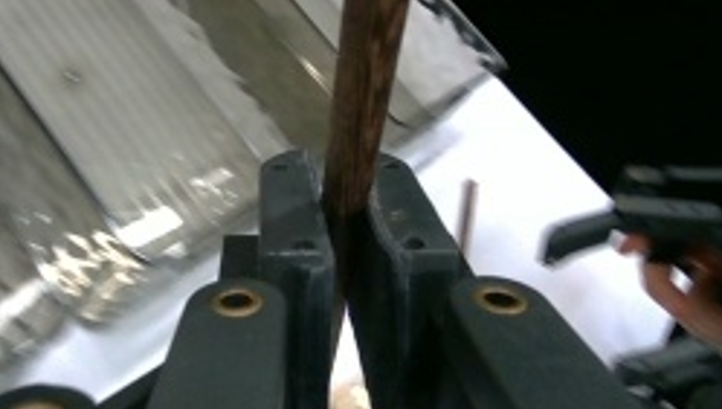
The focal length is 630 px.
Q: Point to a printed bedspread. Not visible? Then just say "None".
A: None
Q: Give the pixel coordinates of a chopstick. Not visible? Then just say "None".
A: <375, 27>
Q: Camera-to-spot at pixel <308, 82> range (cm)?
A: It's roughly 33.8 centimeters from the lens.
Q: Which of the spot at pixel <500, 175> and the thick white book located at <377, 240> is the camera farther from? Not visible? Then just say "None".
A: None
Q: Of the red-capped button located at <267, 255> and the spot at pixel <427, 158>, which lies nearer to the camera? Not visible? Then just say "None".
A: None
